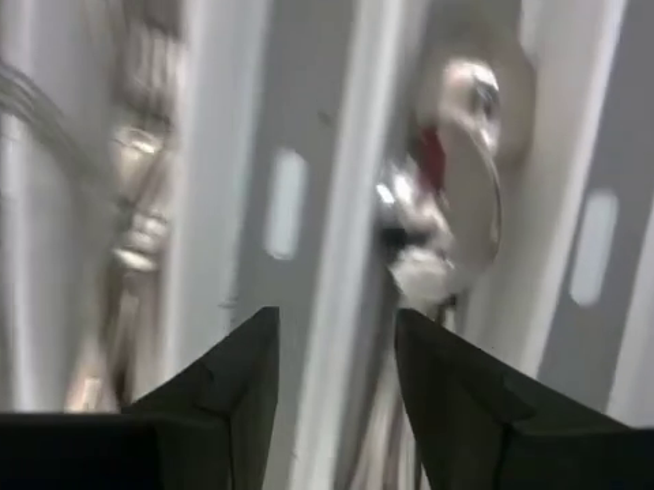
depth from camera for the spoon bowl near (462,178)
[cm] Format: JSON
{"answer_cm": 13.3}
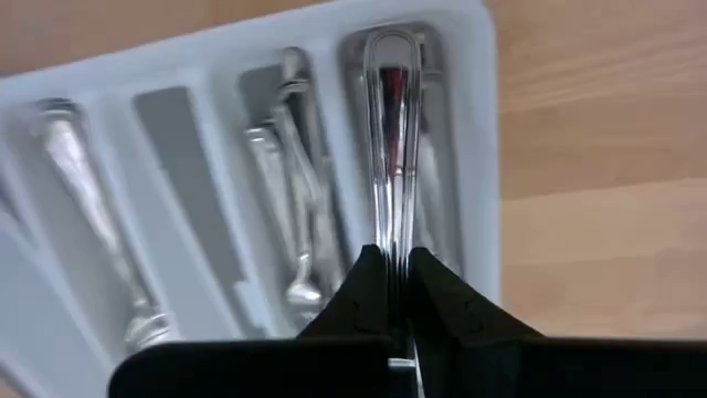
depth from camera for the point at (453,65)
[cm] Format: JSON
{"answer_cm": 16.2}
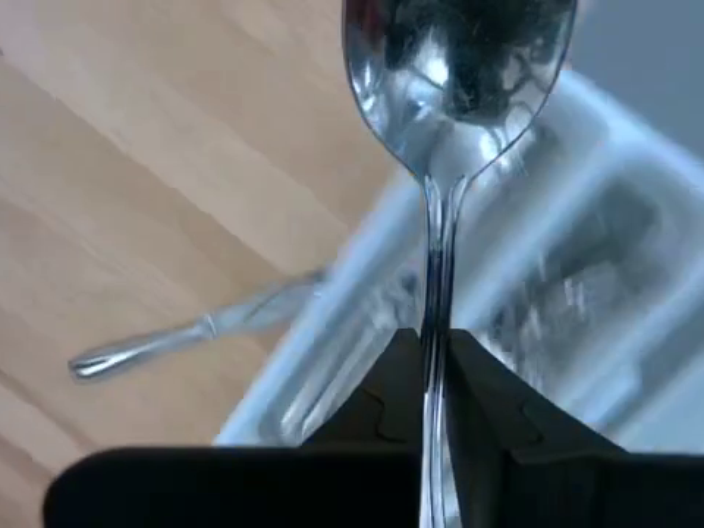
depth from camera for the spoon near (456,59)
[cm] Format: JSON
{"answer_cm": 8.4}
